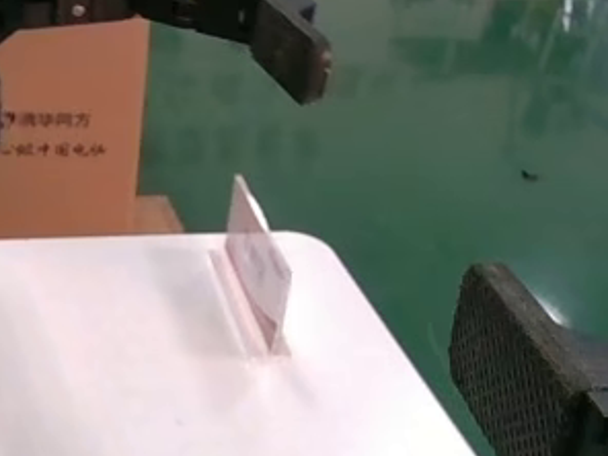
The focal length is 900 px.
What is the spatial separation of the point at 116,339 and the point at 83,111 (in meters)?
0.896

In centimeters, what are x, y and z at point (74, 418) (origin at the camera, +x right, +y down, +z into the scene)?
(-19.6, 16.3, 74.4)

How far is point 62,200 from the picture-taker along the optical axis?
1720 millimetres

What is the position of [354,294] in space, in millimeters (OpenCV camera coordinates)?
(47, 69, 954)

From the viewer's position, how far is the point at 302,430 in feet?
2.543

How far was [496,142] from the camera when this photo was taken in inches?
118.27

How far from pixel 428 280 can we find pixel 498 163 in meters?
0.724

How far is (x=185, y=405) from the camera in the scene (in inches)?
30.67

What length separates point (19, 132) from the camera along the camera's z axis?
1617mm

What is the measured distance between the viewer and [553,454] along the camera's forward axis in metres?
0.125

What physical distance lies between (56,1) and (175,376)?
1.805ft

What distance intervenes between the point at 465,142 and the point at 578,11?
158.4cm

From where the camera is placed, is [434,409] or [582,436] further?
[434,409]

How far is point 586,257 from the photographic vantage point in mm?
2467

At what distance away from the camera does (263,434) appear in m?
0.764

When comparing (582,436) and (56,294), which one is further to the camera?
(56,294)

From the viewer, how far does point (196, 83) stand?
3170 mm

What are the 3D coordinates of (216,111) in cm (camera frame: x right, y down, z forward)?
(-29.8, -38.4, 298.6)

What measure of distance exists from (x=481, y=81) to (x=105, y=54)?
6.812 feet

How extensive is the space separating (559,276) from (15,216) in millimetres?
1362
